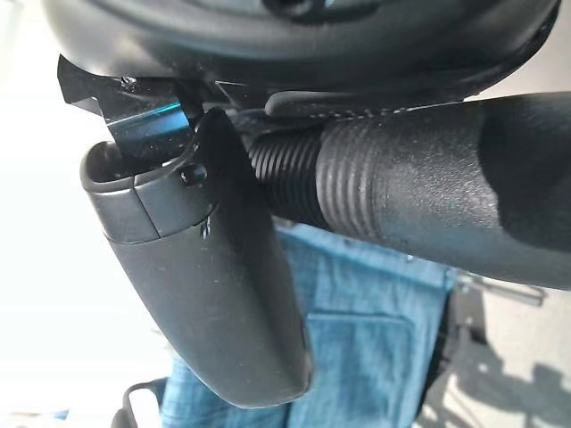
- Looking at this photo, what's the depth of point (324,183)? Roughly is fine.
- Point (324,183) sits about 7 centimeters away.
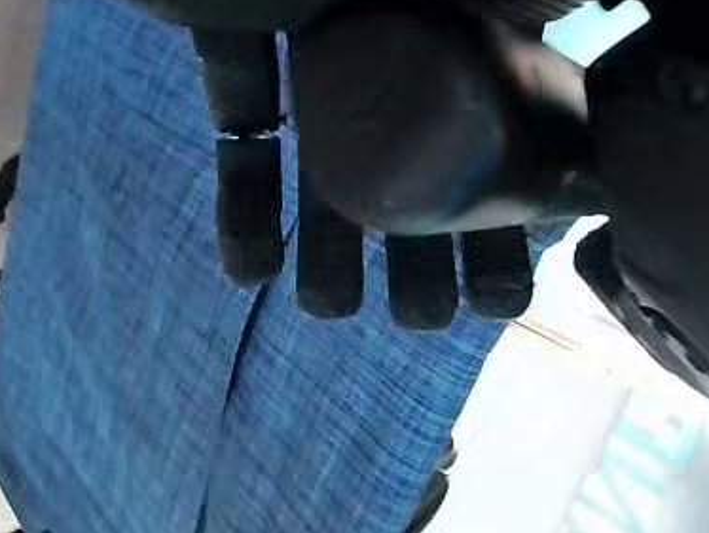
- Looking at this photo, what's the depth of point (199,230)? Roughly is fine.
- Point (199,230) sits about 34 centimeters away.
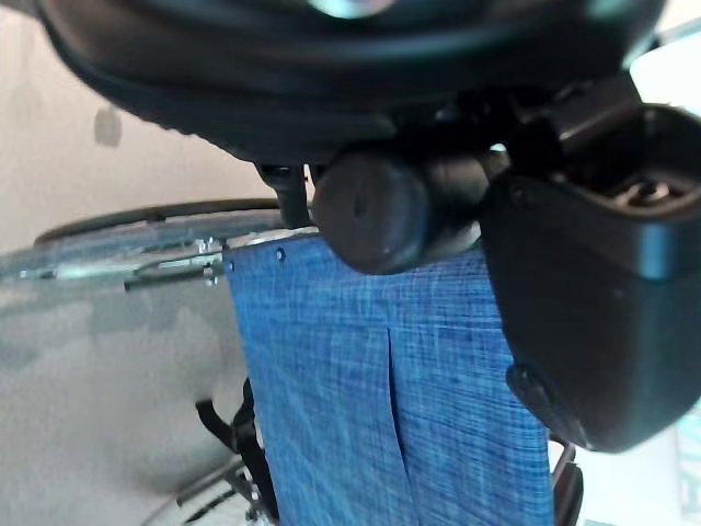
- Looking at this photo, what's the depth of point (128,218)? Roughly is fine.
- Point (128,218) sits about 27 centimeters away.
